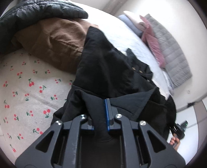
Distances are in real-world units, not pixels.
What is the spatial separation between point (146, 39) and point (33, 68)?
1.53 meters

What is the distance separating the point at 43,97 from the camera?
0.369 feet

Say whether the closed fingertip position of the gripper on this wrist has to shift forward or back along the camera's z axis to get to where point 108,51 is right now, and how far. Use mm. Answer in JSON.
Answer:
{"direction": "forward", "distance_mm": 43}

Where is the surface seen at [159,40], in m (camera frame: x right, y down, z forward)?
(1.220, -0.885, 1.160)

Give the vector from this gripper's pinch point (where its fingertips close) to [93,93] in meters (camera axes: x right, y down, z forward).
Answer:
(-0.012, -0.015, 0.007)

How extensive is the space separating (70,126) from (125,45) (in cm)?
54.2

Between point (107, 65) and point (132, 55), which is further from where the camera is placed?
point (132, 55)

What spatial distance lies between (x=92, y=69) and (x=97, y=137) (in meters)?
0.11

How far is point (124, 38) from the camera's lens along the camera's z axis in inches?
21.98

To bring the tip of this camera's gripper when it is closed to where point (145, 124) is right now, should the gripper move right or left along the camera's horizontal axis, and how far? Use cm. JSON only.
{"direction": "right", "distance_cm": 4.5}

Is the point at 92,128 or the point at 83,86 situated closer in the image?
the point at 92,128

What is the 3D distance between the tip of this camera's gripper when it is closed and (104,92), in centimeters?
2.6

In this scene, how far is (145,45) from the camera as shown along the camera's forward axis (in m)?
1.13

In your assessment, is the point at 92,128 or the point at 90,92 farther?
the point at 90,92

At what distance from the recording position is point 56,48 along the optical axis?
0.14 m

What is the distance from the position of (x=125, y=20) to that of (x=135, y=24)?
9.99 inches

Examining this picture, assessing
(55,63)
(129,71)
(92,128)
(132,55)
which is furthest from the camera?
(132,55)

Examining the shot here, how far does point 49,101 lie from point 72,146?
0.10m

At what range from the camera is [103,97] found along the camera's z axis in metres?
0.15

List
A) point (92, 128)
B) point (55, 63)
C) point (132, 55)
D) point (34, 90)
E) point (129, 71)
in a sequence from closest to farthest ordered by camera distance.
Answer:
1. point (92, 128)
2. point (34, 90)
3. point (55, 63)
4. point (129, 71)
5. point (132, 55)

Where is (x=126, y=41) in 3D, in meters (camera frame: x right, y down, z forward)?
(0.200, -0.333, 0.553)

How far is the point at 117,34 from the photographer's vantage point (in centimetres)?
53.3

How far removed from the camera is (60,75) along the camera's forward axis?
153 mm

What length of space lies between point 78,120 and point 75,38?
0.18 metres

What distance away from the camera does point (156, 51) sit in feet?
3.46

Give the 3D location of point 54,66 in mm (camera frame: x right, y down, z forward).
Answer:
(-102, -35, 153)

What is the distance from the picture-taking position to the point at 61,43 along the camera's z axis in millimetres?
140
